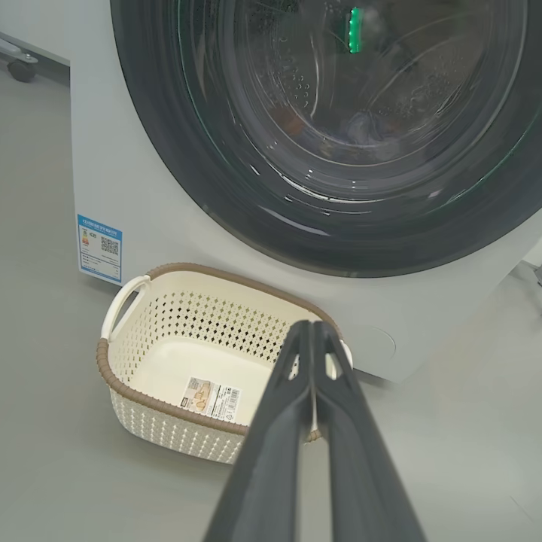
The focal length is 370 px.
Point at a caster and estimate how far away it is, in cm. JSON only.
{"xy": [22, 70], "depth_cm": 88.2}
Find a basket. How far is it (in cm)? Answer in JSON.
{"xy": [189, 348], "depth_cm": 54.9}
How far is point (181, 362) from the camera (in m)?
0.531
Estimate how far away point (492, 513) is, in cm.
55.0
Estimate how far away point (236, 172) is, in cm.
41.2
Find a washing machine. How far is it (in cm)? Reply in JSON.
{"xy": [333, 145], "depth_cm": 43.2}
